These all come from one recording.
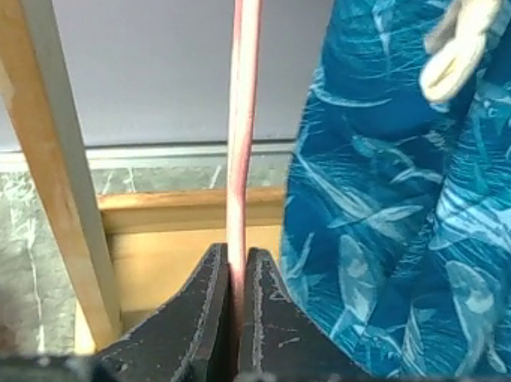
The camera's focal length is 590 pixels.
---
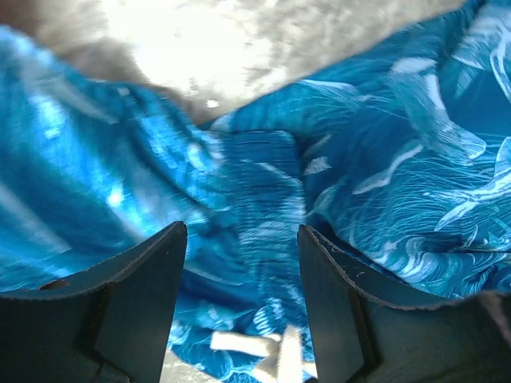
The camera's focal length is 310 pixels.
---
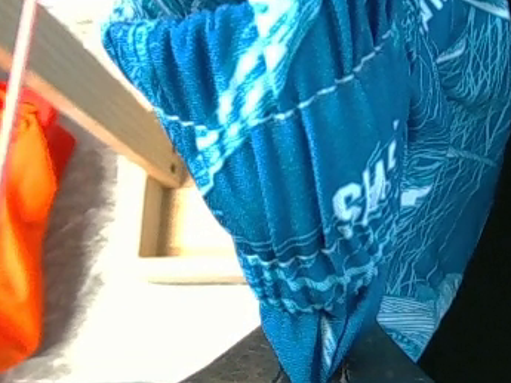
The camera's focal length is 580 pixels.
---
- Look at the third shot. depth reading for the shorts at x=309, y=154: 7.5 cm.
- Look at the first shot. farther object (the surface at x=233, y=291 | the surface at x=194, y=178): The surface at x=194, y=178.
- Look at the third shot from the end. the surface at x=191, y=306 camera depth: 10.1 cm.
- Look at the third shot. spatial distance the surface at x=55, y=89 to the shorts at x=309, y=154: 35.1 cm.
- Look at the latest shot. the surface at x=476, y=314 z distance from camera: 28.7 cm.
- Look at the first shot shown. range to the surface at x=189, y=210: 54.3 cm.
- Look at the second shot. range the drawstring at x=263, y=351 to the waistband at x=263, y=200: 11.1 cm.
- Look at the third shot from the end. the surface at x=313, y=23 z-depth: 52.9 cm.
